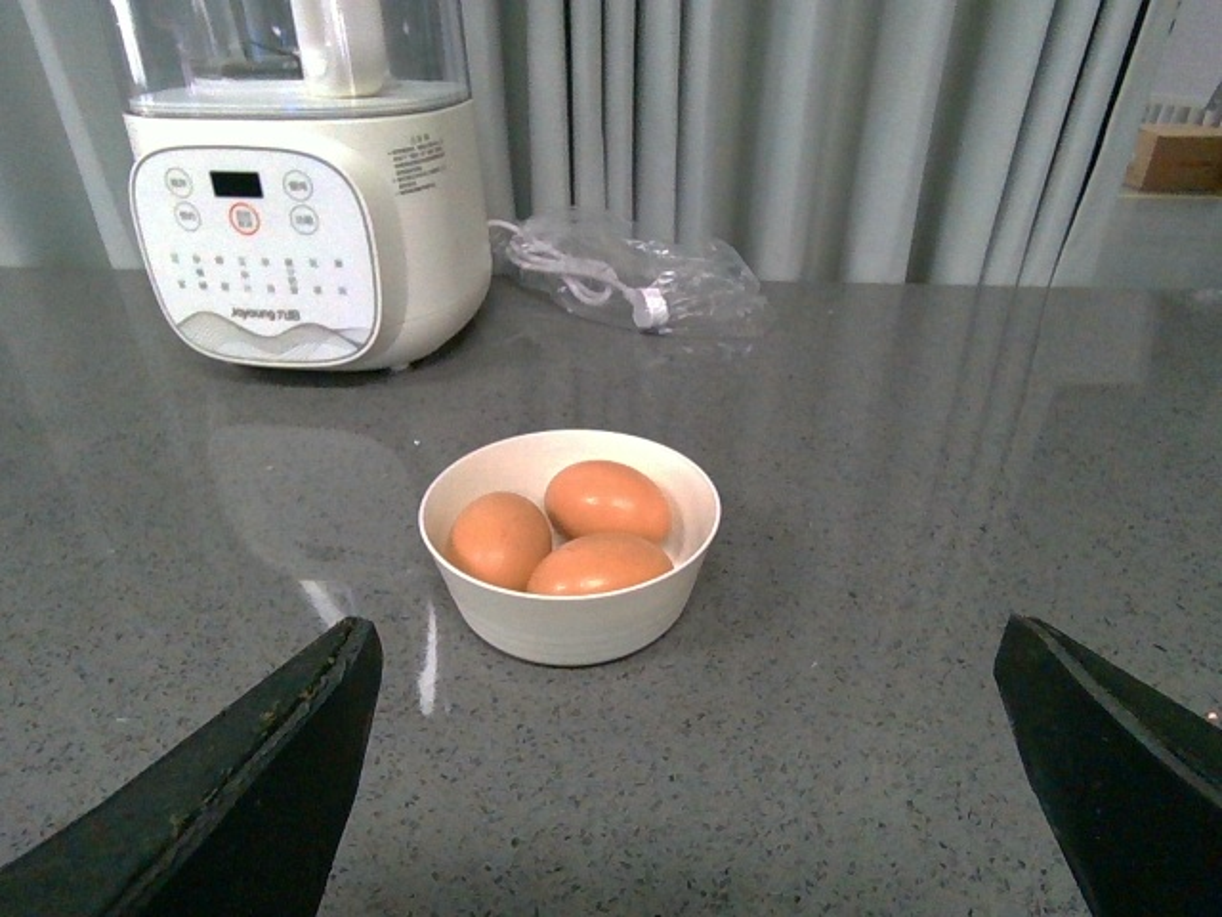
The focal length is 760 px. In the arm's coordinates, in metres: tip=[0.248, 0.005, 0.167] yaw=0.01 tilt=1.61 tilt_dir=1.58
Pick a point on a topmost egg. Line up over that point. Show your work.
Topmost egg: at (600, 495)
Going straight down, the gripper lands: below the image
Offset right in the image: about -0.015 m
Offset up in the image: about 0.206 m
Image right, in the arm's axes = (cos(yaw), sin(yaw)) = (cos(0.01), sin(0.01)) = (1.000, 0.010)
Image up, in the arm's axes = (-sin(yaw), cos(yaw)) = (-0.010, 1.000)
Move = offset right * image right + offset up * image up = -0.015 * (1.000, 0.010) + 0.206 * (-0.010, 1.000) = (-0.017, 0.206) m
Target = tip + move = (0.248, 0.005) + (-0.017, 0.206) = (0.231, 0.211) m
Distance to move = sqrt((-0.017)^2 + 0.206^2) = 0.207 m
Lined up already (within 0.02 m)? 0.207 >= 0.02, so no
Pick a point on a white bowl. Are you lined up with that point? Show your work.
White bowl: at (537, 629)
Going straight down, the gripper lands: below the image
Offset right in the image: about -0.037 m
Offset up in the image: about 0.133 m
Image right, in the arm's axes = (cos(yaw), sin(yaw)) = (cos(0.01), sin(0.01)) = (1.000, 0.010)
Image up, in the arm's axes = (-sin(yaw), cos(yaw)) = (-0.010, 1.000)
Move = offset right * image right + offset up * image up = -0.037 * (1.000, 0.010) + 0.133 * (-0.010, 1.000) = (-0.038, 0.133) m
Target = tip + move = (0.248, 0.005) + (-0.038, 0.133) = (0.210, 0.138) m
Distance to move = sqrt((-0.038)^2 + 0.133^2) = 0.138 m
Lined up (within 0.02 m)? 0.138 >= 0.02, so no
